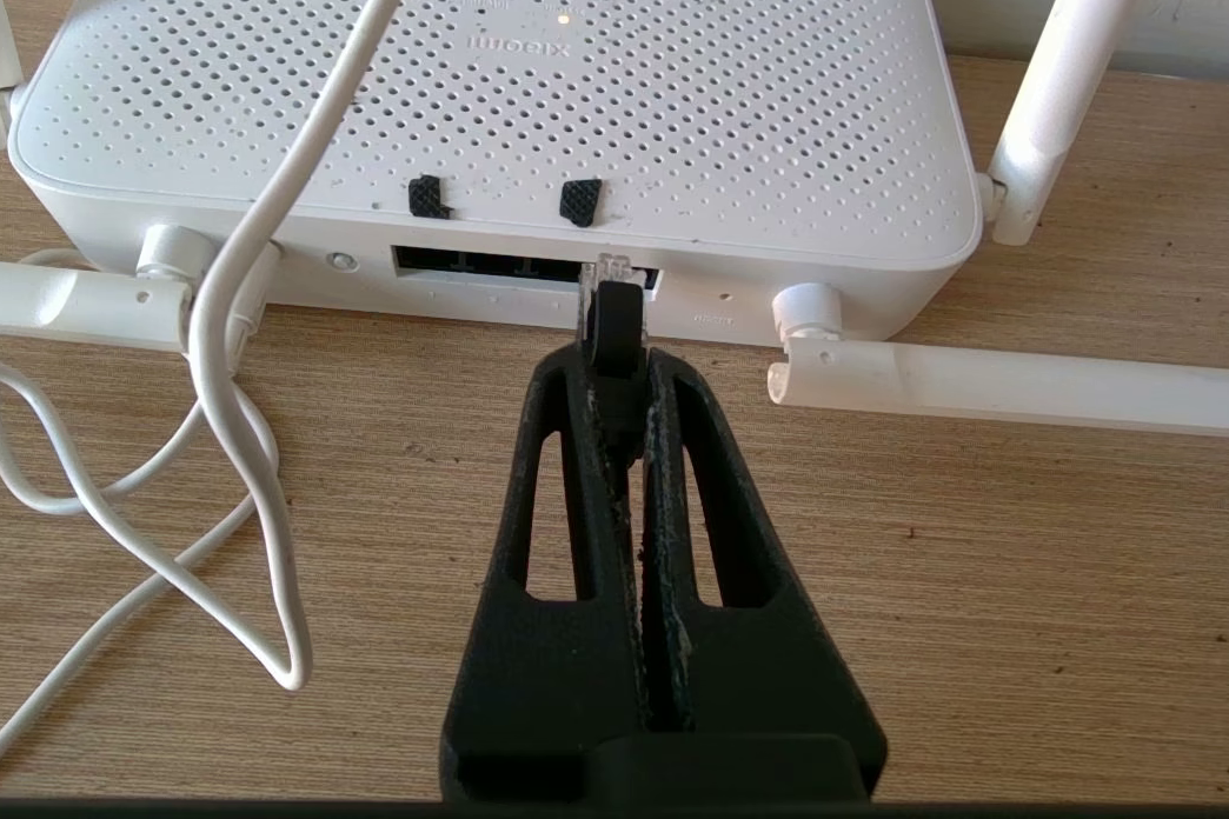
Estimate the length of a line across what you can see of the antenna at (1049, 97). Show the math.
Physical size ≈ 1.6 cm
Opposite edges: (1021, 85), (1084, 113)
Size in the image = √((1084 − 1021)² + (113 − 85)²) = 69 px
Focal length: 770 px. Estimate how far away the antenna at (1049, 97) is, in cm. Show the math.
Depth = focal length × physical size / size in the image = 770 × 1.6 / 69 = 17.9 cm
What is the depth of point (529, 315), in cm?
20.0
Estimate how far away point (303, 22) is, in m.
0.199
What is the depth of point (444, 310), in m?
0.201
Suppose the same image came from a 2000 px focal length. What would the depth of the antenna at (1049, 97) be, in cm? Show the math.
Depth = focal length × physical size / size in the image = 2000 × 1.6 / 69 = 46.4 cm
